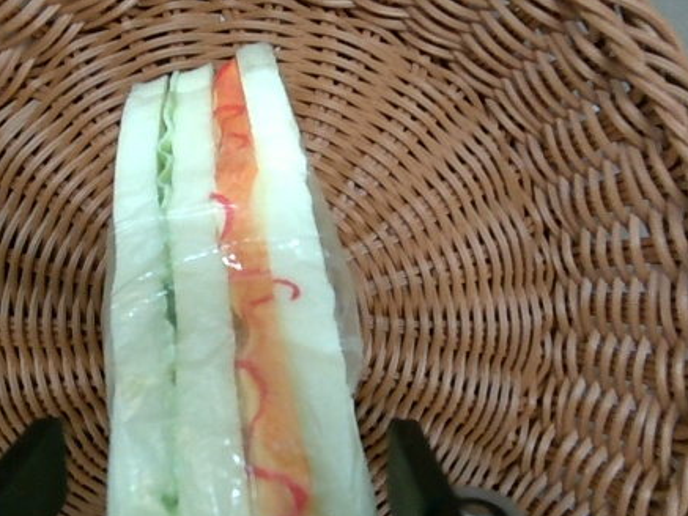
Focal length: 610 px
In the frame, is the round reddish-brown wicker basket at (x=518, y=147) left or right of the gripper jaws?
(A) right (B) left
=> (A)
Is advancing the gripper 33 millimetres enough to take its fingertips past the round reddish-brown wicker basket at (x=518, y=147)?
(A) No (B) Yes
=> (A)
